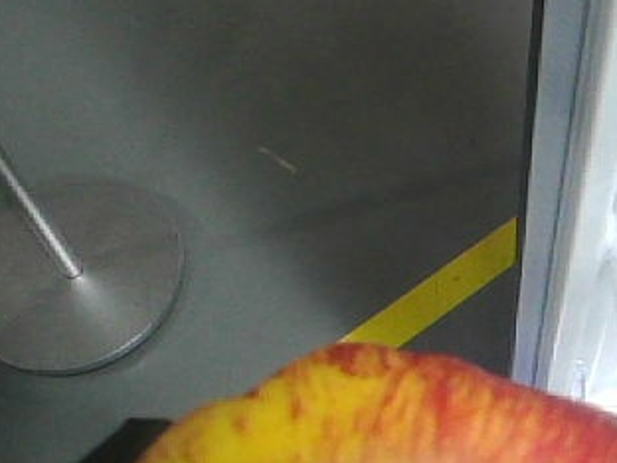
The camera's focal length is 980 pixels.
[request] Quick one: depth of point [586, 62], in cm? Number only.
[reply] 36.7
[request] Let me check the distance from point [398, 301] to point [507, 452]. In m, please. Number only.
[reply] 1.171
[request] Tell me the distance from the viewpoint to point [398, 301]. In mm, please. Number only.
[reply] 1249
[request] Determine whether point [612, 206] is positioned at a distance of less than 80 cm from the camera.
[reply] yes
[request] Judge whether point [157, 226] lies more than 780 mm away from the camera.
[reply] yes
